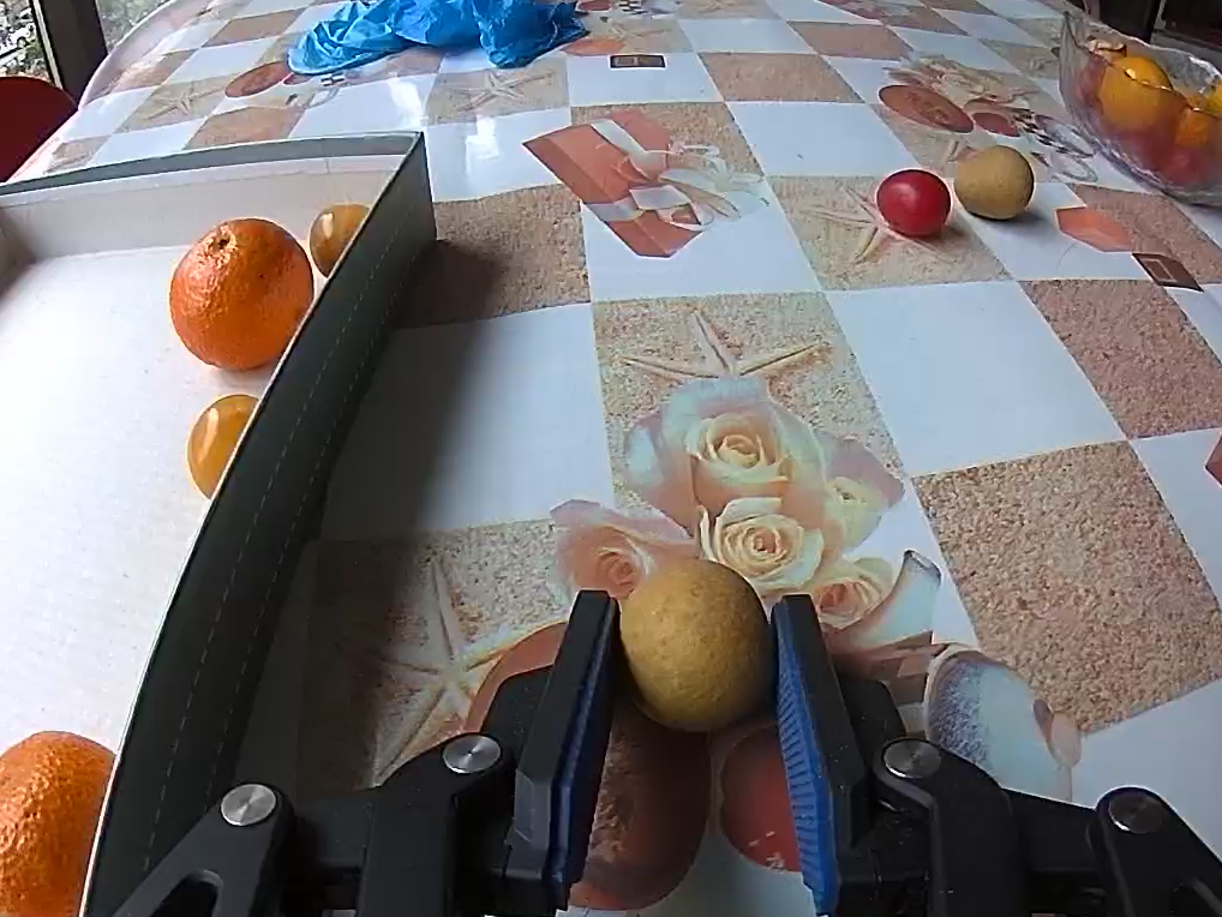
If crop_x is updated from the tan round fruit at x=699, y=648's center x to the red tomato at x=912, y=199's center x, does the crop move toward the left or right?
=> right
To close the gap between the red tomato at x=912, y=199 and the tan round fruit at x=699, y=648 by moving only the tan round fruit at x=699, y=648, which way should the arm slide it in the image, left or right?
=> right
